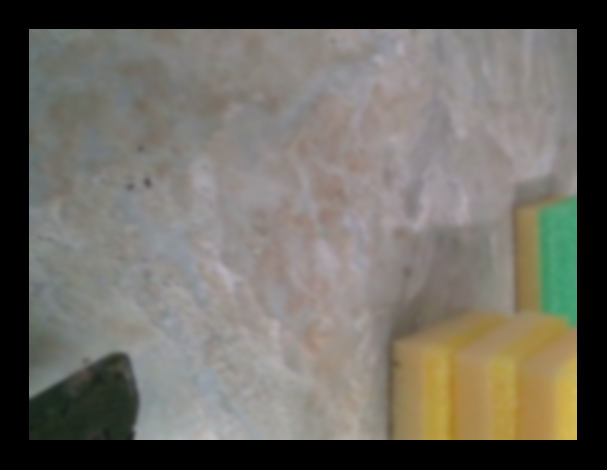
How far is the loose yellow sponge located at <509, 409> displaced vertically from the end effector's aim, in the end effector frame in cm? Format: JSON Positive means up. {"up_cm": -7.0}
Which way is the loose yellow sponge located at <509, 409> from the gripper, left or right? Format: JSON {"answer": "right"}
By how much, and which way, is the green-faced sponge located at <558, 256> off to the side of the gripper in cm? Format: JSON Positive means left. {"left_cm": -10.7}
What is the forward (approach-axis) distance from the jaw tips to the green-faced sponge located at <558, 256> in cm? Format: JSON {"answer_cm": 16.9}
